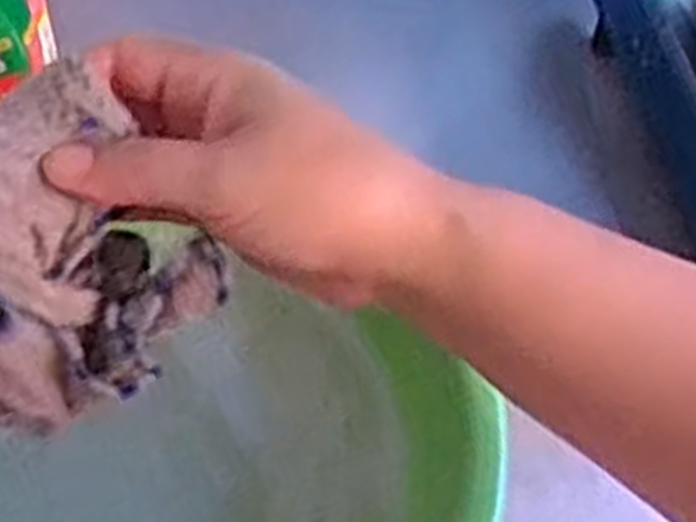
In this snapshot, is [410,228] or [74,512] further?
[74,512]

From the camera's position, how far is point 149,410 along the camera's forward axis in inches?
21.82

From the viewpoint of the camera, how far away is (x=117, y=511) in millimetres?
534

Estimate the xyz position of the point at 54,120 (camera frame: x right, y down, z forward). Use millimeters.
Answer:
(-89, -42, 332)

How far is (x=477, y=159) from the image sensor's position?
0.761 metres

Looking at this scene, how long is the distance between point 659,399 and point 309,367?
0.247 metres

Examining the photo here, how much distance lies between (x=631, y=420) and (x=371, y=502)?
214 millimetres

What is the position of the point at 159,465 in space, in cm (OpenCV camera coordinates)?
(-9.1, 9.7, 54.2)

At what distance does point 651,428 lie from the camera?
1.134 feet

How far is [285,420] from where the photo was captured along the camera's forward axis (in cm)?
55.3

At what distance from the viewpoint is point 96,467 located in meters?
0.543

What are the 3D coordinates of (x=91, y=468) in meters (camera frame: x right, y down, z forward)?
(-0.124, 0.100, 0.542)

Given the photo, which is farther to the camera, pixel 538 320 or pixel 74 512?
pixel 74 512

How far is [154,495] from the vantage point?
21.09 inches

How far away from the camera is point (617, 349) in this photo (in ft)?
1.110

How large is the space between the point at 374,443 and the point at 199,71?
253 mm

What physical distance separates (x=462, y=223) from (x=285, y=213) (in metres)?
0.052

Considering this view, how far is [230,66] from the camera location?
0.350 metres

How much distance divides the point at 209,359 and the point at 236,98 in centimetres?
24.5

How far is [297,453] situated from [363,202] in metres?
0.236
